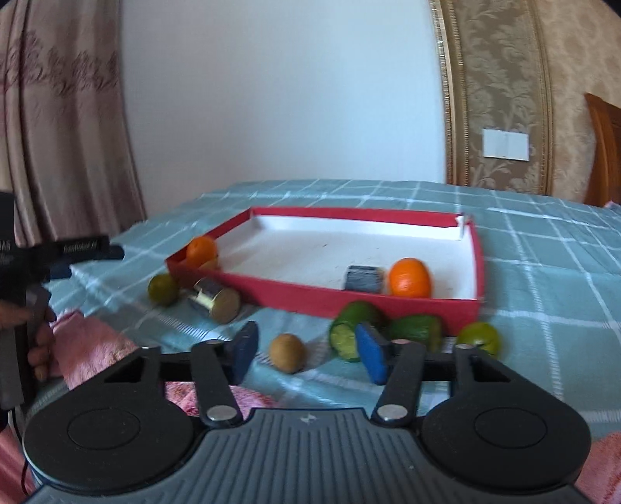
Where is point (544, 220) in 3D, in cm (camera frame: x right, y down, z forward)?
(40.5, -6.5, 37.2)

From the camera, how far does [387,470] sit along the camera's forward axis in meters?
0.039

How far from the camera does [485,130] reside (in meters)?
0.696

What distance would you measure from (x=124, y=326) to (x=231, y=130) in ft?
2.867

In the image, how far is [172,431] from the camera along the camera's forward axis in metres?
0.047

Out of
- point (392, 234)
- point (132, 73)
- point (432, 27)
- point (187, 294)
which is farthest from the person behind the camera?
point (132, 73)

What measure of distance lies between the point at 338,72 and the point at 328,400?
93.3 centimetres

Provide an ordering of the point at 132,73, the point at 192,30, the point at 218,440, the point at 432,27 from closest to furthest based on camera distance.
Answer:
1. the point at 218,440
2. the point at 432,27
3. the point at 192,30
4. the point at 132,73

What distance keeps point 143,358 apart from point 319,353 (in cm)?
14.3

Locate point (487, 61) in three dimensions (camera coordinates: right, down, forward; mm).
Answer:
(542, -593, 597)

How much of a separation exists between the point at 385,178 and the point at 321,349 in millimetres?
818

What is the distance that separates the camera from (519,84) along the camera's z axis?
59.8cm

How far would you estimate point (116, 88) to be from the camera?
878 millimetres

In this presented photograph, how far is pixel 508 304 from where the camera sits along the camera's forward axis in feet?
0.708

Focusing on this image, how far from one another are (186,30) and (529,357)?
1.295 m

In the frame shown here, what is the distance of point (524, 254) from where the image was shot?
0.289m

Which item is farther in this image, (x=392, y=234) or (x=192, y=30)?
(x=192, y=30)

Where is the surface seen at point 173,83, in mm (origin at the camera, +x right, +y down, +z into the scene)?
(-517, -678, 886)

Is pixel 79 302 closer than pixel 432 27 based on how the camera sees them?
Yes

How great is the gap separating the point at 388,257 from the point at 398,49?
797 mm

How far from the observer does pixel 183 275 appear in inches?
11.43

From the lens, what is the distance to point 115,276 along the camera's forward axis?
35.2cm

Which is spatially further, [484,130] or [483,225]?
[484,130]
